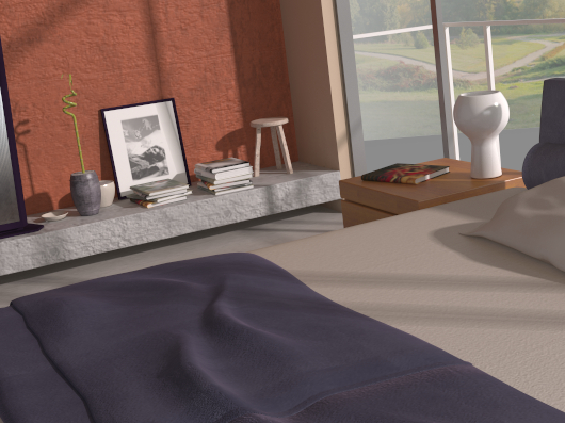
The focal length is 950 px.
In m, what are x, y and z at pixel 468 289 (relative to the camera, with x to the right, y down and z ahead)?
(0.49, 0.20, 2.45)

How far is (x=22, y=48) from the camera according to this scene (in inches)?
216

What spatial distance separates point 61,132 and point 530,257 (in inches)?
144

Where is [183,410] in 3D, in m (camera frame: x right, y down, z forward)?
(-0.19, 0.39, 1.87)

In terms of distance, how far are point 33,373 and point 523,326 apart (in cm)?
113

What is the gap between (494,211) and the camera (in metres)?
3.20

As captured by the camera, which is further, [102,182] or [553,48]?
[553,48]

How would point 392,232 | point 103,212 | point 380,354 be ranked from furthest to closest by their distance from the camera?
point 103,212, point 392,232, point 380,354

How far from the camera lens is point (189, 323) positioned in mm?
2362

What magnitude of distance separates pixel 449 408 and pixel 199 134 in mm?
4439

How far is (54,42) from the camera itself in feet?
18.2

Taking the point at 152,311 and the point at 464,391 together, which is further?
the point at 152,311

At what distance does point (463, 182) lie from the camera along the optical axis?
3.72 m

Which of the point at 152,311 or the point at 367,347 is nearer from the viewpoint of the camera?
the point at 367,347

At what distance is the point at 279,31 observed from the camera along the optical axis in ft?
20.2

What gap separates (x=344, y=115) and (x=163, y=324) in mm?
3574

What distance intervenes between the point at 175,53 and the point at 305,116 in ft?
3.02

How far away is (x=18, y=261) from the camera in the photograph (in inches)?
201

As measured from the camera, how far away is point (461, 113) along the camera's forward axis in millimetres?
3672

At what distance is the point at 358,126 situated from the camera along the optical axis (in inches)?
229

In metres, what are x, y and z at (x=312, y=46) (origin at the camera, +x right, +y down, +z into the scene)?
(0.19, -1.02, 5.82)

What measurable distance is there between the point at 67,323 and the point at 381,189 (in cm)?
166

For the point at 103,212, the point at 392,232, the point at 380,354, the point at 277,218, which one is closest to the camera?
the point at 380,354
